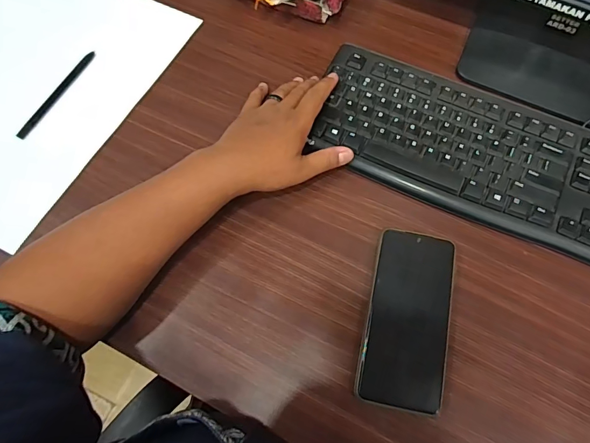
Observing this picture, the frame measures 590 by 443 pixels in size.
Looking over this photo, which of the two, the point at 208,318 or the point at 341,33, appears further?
the point at 341,33

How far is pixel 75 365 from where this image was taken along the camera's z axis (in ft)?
1.119

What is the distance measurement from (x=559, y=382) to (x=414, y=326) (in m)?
0.141

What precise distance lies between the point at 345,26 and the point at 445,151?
234 mm

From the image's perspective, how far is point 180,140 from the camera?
475 millimetres

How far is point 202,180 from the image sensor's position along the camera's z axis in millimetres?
361

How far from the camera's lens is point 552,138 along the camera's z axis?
40.4 centimetres

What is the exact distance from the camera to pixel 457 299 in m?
0.374

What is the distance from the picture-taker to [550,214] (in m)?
0.375

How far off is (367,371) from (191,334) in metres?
0.171

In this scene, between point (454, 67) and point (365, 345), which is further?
point (454, 67)

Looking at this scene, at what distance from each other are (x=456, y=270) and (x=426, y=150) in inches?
5.24

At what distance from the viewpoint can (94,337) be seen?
366 millimetres

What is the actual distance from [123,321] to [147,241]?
0.297 feet

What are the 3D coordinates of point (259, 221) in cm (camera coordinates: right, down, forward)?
(-3.7, 0.0, 41.8)

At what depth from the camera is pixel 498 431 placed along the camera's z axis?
33.0 cm

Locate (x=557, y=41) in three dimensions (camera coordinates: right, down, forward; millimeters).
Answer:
(326, -223, 459)

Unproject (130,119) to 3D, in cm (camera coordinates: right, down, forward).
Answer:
(-19.2, -11.9, 47.5)

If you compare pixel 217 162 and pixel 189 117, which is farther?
pixel 189 117

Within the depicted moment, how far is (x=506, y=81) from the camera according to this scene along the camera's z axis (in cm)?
45.5
